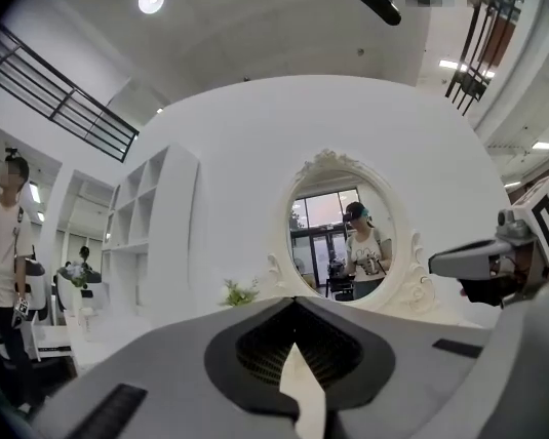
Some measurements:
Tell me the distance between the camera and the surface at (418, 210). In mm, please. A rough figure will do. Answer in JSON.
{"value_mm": 479}

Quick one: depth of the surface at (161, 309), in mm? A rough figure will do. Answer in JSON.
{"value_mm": 624}

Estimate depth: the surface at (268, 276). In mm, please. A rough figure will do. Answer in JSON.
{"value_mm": 638}

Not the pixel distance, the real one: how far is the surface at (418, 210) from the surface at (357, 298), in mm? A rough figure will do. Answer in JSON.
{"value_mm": 445}

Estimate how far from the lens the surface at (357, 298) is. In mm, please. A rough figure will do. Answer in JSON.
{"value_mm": 530}

